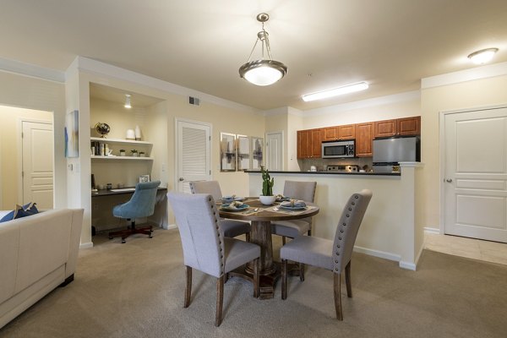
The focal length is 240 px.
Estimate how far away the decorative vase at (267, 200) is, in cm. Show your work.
Edges: (259, 200), (275, 200)
Physical span ≈ 16.4 cm
Span in pixels = 275 - 259 = 16 px
Depth = focal length · physical span / span in pixels = 240 · 16.4 / 16 = 246.0 cm
